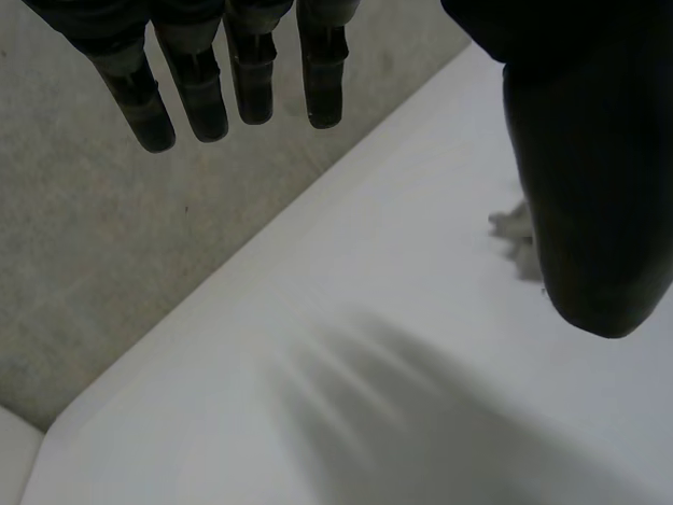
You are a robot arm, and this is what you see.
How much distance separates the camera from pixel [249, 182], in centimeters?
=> 66.7 centimeters.
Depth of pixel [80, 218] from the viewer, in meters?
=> 0.573 meters.
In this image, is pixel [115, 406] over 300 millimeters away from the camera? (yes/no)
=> Yes.
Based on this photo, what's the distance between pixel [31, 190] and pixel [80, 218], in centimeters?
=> 6.4 centimeters.
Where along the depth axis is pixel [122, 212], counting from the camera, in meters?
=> 0.595 meters.
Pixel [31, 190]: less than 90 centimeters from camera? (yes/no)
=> Yes.
